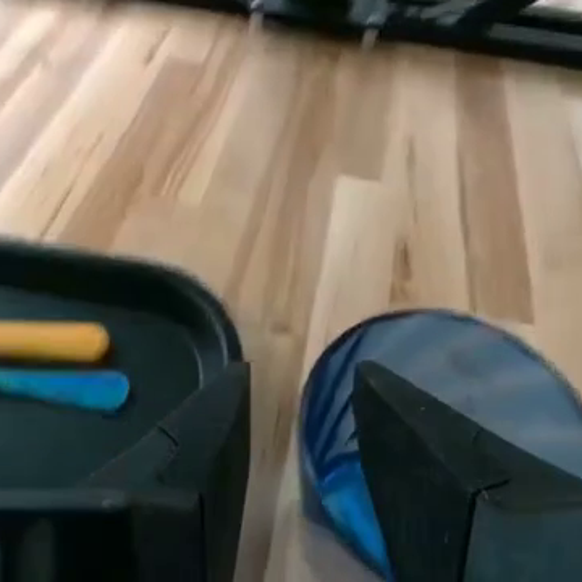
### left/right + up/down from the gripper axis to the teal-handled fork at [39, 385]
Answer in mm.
To center the teal-handled fork at [39, 385] on the tool axis, the gripper moves 125 mm to the left and 81 mm down.

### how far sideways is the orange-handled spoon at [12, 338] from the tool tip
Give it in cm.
The lateral move that lines the hand up with the orange-handled spoon at [12, 338] is 14.3 cm to the left.

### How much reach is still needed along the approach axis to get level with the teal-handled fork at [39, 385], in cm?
The along-axis distance from the fingertips to the teal-handled fork at [39, 385] works out to 14.2 cm.

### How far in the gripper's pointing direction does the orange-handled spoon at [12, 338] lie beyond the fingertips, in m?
Looking down the gripper's axis, the fingertips are behind the orange-handled spoon at [12, 338] by 0.157 m.

